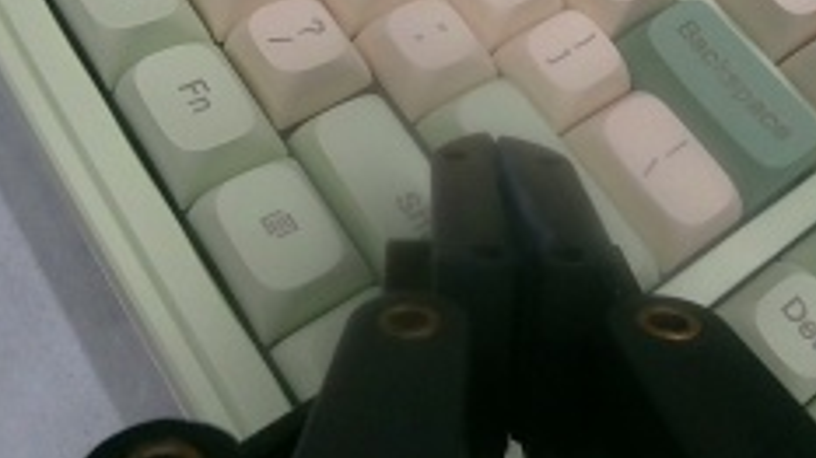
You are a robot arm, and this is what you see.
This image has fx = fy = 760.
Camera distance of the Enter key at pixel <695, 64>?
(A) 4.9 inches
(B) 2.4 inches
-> A
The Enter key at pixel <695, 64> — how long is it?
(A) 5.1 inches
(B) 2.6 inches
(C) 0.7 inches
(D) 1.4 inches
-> D
